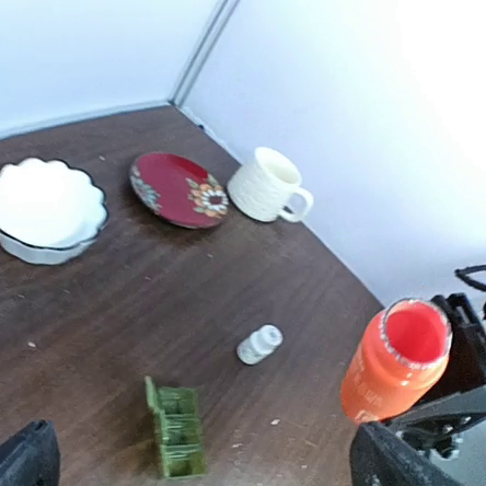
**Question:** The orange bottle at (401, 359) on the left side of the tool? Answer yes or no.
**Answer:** No.

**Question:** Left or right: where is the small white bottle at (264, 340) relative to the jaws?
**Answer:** From what I can see, right.

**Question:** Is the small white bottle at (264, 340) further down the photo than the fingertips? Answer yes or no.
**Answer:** No.

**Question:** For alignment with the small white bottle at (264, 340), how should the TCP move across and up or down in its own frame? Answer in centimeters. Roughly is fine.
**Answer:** It's 6 cm to the right and 16 cm down in the gripper's frame.

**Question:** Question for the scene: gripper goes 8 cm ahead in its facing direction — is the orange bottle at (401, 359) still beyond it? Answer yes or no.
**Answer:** No.

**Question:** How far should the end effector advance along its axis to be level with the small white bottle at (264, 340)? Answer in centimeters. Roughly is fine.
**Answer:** Estimated 25 cm.

